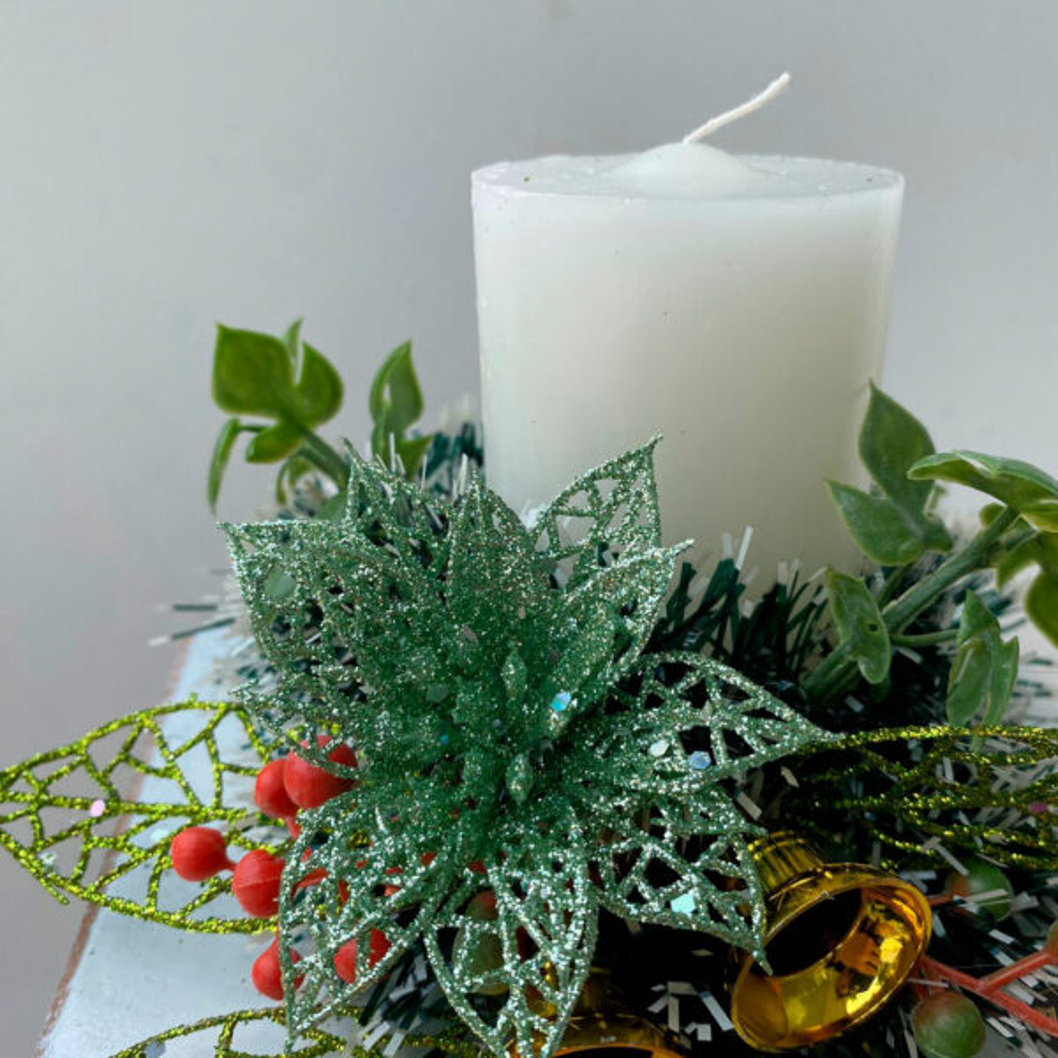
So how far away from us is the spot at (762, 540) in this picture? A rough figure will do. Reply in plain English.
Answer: I'd say 284 mm.
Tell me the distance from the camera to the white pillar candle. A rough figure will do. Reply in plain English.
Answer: Around 268 mm.
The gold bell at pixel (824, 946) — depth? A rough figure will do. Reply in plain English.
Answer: Roughly 255 mm.
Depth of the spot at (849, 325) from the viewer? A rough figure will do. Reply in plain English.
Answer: Approximately 276 mm.
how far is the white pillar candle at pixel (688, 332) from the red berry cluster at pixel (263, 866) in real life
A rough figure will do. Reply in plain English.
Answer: I'd say 103 mm.
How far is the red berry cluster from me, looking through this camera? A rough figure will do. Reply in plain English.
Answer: Maybe 262 mm.
